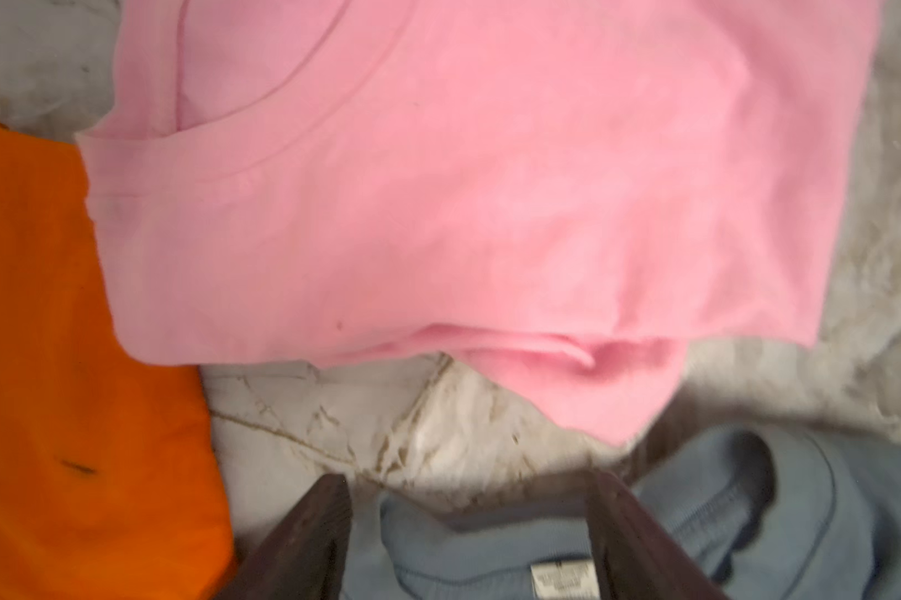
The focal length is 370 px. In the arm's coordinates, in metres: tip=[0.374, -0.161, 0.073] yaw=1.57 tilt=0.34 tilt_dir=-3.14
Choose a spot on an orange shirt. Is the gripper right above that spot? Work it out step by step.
Orange shirt: pixel (33, 338)
Spot straight below the gripper: (472, 388)
Gap right in the picture ≈ -0.157 m
Gap up in the picture ≈ 0.026 m
Picture right, in the arm's axes = (cos(yaw), sin(yaw)) = (cos(1.57), sin(1.57)) = (0.001, 1.000)
Picture up, in the arm's axes = (-sin(yaw), cos(yaw)) = (-1.000, 0.001)
Move = gap right × picture right + gap up × picture up = -0.157 × (0.001, 1.000) + 0.026 × (-1.000, 0.001) = (-0.026, -0.157) m
Goal = tip + move = (0.374, -0.161) + (-0.026, -0.157) = (0.348, -0.318) m
Distance to move = √((-0.026)² + (-0.157)²) = 0.159 m
Lined up (within 0.02 m)? 0.159 ≥ 0.02, so no
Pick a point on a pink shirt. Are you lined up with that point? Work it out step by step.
Pink shirt: pixel (464, 168)
Spot straight below the gripper: (472, 388)
Gap right in the picture ≈ -0.002 m
Gap up in the picture ≈ 0.080 m
Picture right, in the arm's axes = (cos(yaw), sin(yaw)) = (cos(1.57), sin(1.57)) = (0.001, 1.000)
Picture up, in the arm's axes = (-sin(yaw), cos(yaw)) = (-1.000, 0.001)
Move = gap right × picture right + gap up × picture up = -0.002 × (0.001, 1.000) + 0.080 × (-1.000, 0.001) = (-0.080, -0.002) m
Goal = tip + move = (0.374, -0.161) + (-0.080, -0.002) = (0.294, -0.163) m
Distance to move = √((-0.080)² + (-0.002)²) = 0.080 m
Lined up (within 0.02 m)? 0.080 ≥ 0.02, so no
